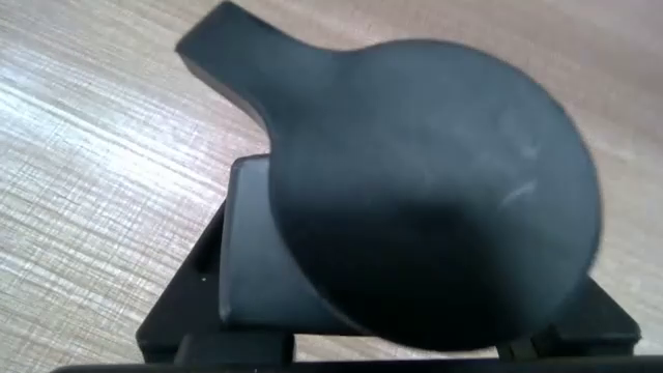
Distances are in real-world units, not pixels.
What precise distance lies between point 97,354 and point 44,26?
6.86 inches

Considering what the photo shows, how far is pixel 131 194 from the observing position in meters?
0.159

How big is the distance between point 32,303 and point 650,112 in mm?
378

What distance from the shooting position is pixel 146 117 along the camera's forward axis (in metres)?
0.173

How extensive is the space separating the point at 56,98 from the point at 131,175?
0.058m

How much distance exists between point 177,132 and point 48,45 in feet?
0.285

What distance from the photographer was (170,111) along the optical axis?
17.7 cm

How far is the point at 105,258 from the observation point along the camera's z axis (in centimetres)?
14.8

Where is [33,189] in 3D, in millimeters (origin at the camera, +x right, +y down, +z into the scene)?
(-136, 3, 153)

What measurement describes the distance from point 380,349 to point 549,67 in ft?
0.728

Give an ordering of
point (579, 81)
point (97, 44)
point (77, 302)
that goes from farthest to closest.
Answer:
point (579, 81), point (97, 44), point (77, 302)

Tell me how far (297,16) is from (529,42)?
0.168 meters

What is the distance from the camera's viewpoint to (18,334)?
0.438 ft

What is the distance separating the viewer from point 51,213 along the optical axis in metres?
0.151

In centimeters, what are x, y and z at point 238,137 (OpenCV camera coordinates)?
(-4.8, -2.5, 17.8)

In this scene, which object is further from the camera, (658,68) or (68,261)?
(658,68)

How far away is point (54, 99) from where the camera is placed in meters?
0.169

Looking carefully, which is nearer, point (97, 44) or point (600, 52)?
point (97, 44)

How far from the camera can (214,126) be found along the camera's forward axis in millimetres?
178

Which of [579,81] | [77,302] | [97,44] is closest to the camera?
[77,302]

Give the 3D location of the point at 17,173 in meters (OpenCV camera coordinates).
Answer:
(-0.145, -0.005, 0.154)

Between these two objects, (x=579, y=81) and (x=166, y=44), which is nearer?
(x=166, y=44)

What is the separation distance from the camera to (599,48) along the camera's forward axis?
254 mm
